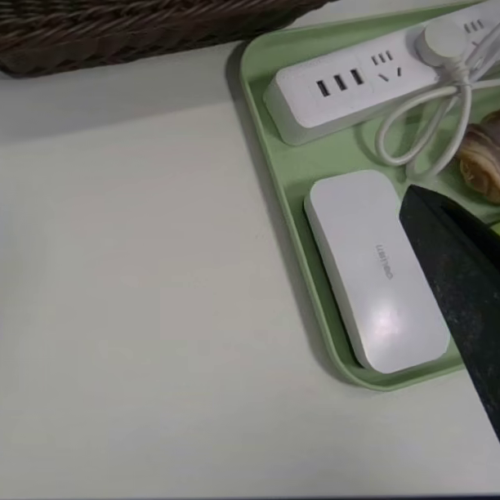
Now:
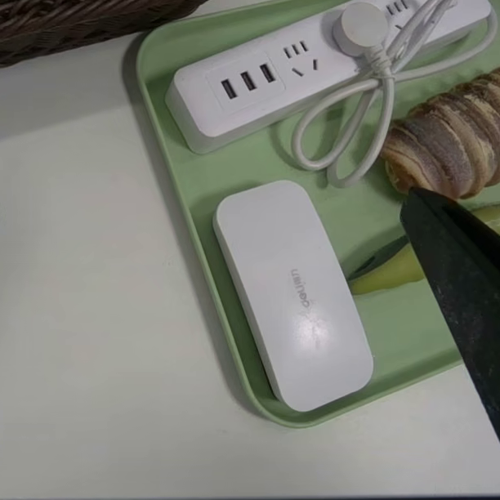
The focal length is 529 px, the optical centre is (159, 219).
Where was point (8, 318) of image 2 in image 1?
[121, 274]
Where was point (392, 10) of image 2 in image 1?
[469, 29]
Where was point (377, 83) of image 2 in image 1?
[456, 90]
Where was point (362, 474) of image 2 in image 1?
[436, 442]
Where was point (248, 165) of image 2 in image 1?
[335, 158]
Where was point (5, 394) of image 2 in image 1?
[116, 339]
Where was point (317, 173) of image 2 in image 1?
[397, 168]
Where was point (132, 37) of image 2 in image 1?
[235, 45]
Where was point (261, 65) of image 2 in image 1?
[352, 70]
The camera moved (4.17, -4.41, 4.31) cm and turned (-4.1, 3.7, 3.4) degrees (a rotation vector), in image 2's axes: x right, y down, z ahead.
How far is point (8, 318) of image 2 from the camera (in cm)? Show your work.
In image 1: (121, 274)
Lens distortion: small
With the camera's turn undone = (121, 274) rotated by (4.1, -3.7, -3.4) degrees = (89, 239)
Shift in x = 89 - 8 = 81 px
Pixels from centre = 89 - 159 = -70 px
Depth = (focal length * move right - pixels from centre * move ahead) / shift = (529 * 4.17 - (-70) * 4.31) / 81 = (2205.93 - (-301.7)) / 81 = 2507.63 / 81 = 31.0 cm
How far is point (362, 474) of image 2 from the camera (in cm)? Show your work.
In image 1: (436, 442)
Lens distortion: small
With the camera's turn undone = (436, 442) rotated by (4.1, -3.7, -3.4) degrees = (398, 378)
Shift in y = 378 - 474 = -96 px
Pixels from centre = 378 - 219 = 159 px
Depth = (focal length * move down - pixels from centre * move ahead) / shift = (529 * (-4.41) - 159 * 4.31) / (-96) = (-2332.89 - 685.29) / (-96) = -3018.18 / (-96) = 31.4 cm
